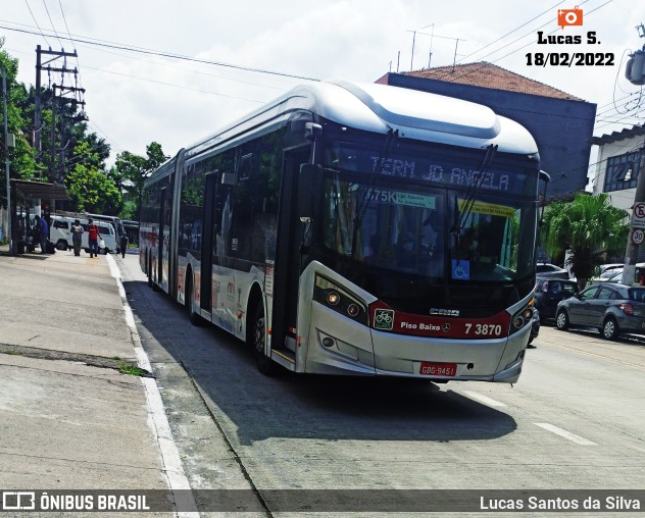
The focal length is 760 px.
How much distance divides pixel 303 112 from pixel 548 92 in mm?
59818

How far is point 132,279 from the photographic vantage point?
26944 millimetres

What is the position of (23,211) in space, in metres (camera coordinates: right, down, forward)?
(-14.91, -2.37, 38.17)

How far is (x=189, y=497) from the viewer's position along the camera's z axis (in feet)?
16.8

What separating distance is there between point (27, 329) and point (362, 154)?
5924 millimetres

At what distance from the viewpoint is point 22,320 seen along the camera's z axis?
1170 centimetres

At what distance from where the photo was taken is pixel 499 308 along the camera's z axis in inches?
322

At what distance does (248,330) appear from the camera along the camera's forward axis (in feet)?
33.6

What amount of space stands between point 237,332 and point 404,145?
421 centimetres

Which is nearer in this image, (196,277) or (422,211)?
(422,211)

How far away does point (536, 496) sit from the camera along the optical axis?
563cm

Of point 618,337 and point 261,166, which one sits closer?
point 261,166

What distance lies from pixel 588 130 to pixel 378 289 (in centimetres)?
5960

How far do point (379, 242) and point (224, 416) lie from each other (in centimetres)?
235

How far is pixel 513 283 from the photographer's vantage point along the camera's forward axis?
831cm

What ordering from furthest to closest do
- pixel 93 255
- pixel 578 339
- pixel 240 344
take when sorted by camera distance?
1. pixel 93 255
2. pixel 578 339
3. pixel 240 344

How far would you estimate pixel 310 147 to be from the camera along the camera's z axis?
813cm

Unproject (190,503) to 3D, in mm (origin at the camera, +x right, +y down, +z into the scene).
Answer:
(-867, 1603, 5010)

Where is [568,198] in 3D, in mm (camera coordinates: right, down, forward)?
(13311, -3280, 41301)

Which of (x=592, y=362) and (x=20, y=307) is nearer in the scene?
(x=20, y=307)

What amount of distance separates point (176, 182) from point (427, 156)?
1027 centimetres

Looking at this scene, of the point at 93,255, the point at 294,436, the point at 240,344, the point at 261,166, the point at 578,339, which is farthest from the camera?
the point at 93,255

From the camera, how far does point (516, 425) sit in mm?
8158
